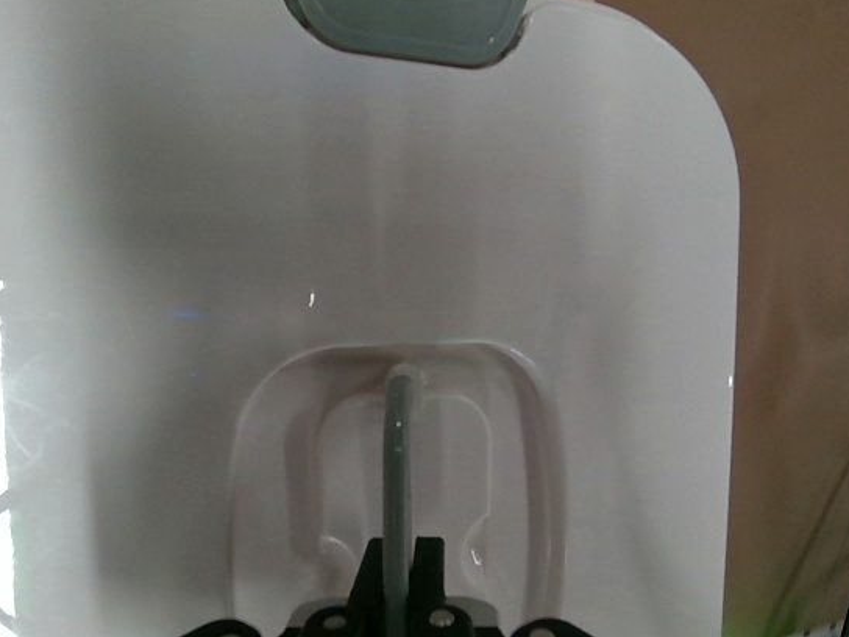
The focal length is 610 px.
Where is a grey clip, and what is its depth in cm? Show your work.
Pixel: (403, 3)
Opposite edges: (295, 16), (522, 16)
Apparent size = 522 - 295 = 227 px
Real size ≈ 7.0 cm
Depth = focal length × real size / apparent size = 610 × 7.0 / 227 = 18.8 cm
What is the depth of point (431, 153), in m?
0.194
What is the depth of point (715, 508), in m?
0.237
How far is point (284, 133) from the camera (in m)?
0.181
